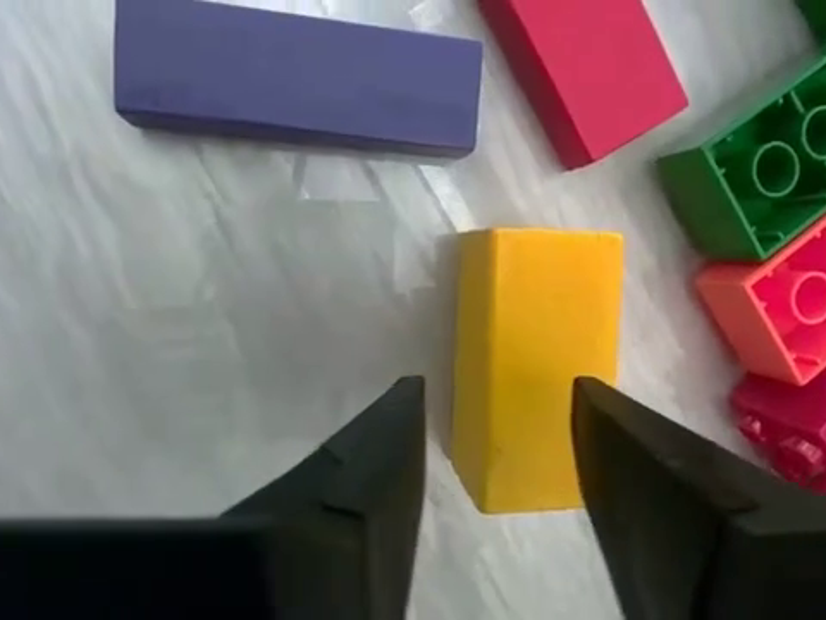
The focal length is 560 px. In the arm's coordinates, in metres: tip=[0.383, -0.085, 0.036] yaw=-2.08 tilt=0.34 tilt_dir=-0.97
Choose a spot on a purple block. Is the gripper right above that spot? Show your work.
Purple block: at (236, 71)
Where the gripper would land: (489, 398)
Offset right in the image ≈ -0.051 m
Offset up in the image ≈ 0.067 m
Image right, in the arm's axes = (cos(yaw), sin(yaw)) = (cos(-2.08), sin(-2.08)) = (-0.487, -0.873)
Image up, in the arm's axes = (-sin(yaw), cos(yaw)) = (0.873, -0.487)
Move = offset right × image right + offset up × image up = -0.051 × (-0.487, -0.873) + 0.067 × (0.873, -0.487) = (0.083, 0.012) m
New position = tip + move = (0.383, -0.085) + (0.083, 0.012) = (0.466, -0.073) m
Distance to move = √(0.083² + 0.012²) = 0.084 m
Lined up (within 0.02 m)? 0.084 ≥ 0.02, so no
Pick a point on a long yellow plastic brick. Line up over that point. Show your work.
Long yellow plastic brick: at (541, 276)
Where the gripper would land: (489, 398)
Offset right in the image ≈ 0.011 m
Offset up in the image ≈ 0.024 m
Image right, in the arm's axes = (cos(yaw), sin(yaw)) = (cos(-2.08), sin(-2.08)) = (-0.487, -0.873)
Image up, in the arm's axes = (-sin(yaw), cos(yaw)) = (0.873, -0.487)
Move = offset right × image right + offset up × image up = 0.011 × (-0.487, -0.873) + 0.024 × (0.873, -0.487) = (0.016, -0.021) m
New position = tip + move = (0.383, -0.085) + (0.016, -0.021) = (0.399, -0.106) m
Distance to move = √(0.016² + (-0.021)²) = 0.026 m
Lined up before the move (within 0.02 m)? 0.026 ≥ 0.02, so no
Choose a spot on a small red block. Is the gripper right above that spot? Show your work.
Small red block: at (584, 50)
Where the gripper would land: (489, 398)
Offset right in the image ≈ 0.025 m
Offset up in the image ≈ 0.076 m
Image right, in the arm's axes = (cos(yaw), sin(yaw)) = (cos(-2.08), sin(-2.08)) = (-0.487, -0.873)
Image up, in the arm's axes = (-sin(yaw), cos(yaw)) = (0.873, -0.487)
Move = offset right × image right + offset up × image up = 0.025 × (-0.487, -0.873) + 0.076 × (0.873, -0.487) = (0.054, -0.059) m
New position = tip + move = (0.383, -0.085) + (0.054, -0.059) = (0.437, -0.144) m
Distance to move = √(0.054² + (-0.059)²) = 0.080 m
Lined up (within 0.02 m)? 0.080 ≥ 0.02, so no
